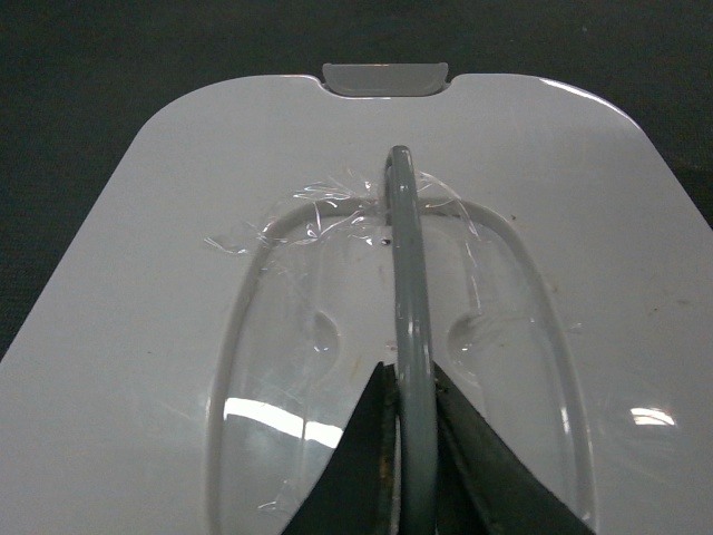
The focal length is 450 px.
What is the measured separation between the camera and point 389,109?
0.200 m

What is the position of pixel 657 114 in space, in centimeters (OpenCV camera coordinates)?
(16.0, -9.1, 24.6)

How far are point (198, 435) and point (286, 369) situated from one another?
28mm

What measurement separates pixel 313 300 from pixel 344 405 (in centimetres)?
3.4

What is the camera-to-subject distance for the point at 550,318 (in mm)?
135

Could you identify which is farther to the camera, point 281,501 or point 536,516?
point 281,501

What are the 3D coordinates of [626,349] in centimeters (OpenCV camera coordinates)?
(7.5, 2.1, 12.9)

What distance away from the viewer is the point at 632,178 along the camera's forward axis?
177 mm

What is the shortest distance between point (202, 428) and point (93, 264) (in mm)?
74

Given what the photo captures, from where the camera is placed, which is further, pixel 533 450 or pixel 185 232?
pixel 185 232

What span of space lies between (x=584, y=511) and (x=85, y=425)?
12.8cm

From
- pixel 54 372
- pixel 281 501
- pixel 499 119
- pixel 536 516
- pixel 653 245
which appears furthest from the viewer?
pixel 499 119

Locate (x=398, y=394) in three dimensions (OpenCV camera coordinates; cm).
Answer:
(0.6, 2.1, 8.0)

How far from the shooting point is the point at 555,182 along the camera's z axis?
0.175 m

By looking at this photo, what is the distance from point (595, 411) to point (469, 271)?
0.055 m

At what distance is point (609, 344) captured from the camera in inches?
5.08

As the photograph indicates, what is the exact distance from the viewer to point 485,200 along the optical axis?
167 mm

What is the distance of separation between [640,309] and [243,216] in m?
0.138

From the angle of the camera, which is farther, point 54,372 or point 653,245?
point 653,245

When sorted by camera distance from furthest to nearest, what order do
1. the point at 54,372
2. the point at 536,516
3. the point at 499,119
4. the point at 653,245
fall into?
the point at 499,119 → the point at 653,245 → the point at 54,372 → the point at 536,516

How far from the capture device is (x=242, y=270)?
150 millimetres

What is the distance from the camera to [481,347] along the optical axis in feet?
0.430

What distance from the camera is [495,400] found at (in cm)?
12.1
